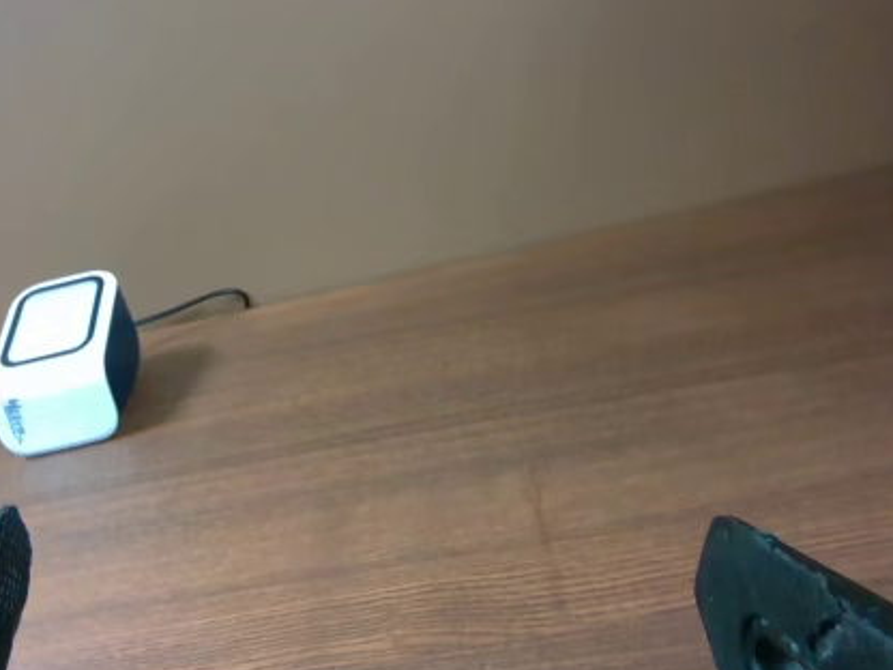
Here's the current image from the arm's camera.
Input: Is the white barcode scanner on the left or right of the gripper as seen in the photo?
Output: Left
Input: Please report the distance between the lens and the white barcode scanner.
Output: 48.3 centimetres
